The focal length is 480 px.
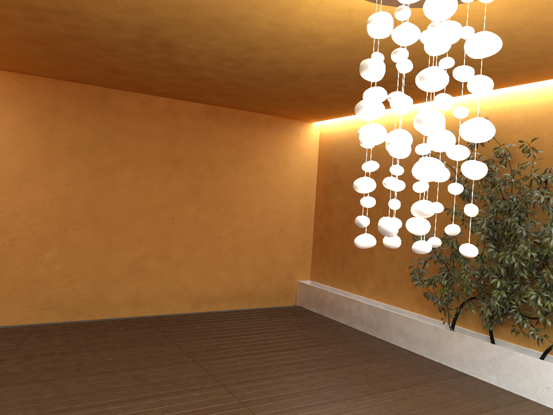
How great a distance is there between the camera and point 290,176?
7661 mm

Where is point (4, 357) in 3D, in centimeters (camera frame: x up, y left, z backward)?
(-145, 264, -465)

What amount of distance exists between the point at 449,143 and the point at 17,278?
17.3 ft

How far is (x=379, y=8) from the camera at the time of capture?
314cm

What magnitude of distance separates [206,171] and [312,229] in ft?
6.90

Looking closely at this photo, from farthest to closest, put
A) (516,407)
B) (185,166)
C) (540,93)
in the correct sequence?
(185,166), (540,93), (516,407)

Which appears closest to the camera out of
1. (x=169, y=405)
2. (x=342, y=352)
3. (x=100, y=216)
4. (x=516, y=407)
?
(x=169, y=405)

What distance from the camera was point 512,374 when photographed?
15.0 feet

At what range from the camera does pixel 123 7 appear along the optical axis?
341 cm

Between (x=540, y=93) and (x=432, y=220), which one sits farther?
(x=432, y=220)

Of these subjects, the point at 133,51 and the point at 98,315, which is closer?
the point at 133,51

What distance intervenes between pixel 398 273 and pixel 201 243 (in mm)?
2778

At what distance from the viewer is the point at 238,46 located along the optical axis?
4.13m

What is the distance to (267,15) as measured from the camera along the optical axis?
339 centimetres

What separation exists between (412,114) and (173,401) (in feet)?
14.5

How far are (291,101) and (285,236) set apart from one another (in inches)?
91.3

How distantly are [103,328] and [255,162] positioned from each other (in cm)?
318

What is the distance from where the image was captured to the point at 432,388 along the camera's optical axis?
454 centimetres

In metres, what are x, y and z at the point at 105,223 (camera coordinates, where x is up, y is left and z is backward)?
(-0.21, 2.23, -6.24)

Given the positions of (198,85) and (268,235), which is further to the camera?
(268,235)

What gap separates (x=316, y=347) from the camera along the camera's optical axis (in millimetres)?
5587

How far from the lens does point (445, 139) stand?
2566mm

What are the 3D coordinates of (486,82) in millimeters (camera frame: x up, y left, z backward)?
(568, -958, -2186)
